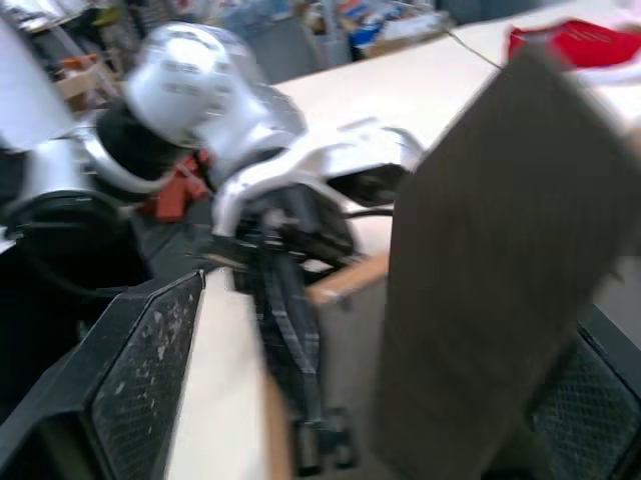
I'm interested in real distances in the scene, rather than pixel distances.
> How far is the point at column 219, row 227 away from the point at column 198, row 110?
~9 cm
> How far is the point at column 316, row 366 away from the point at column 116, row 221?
~23 cm
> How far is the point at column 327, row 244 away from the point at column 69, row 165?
~20 cm
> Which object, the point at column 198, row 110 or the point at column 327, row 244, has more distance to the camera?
the point at column 198, row 110
